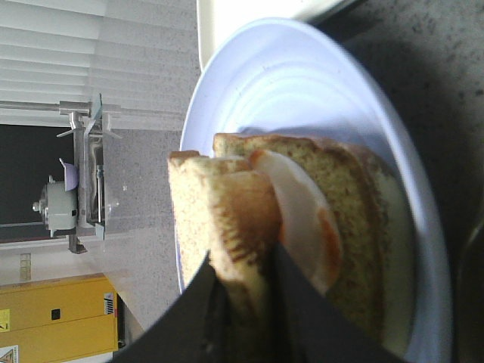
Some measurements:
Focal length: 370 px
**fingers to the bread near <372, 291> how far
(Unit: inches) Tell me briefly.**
1.6 inches away.

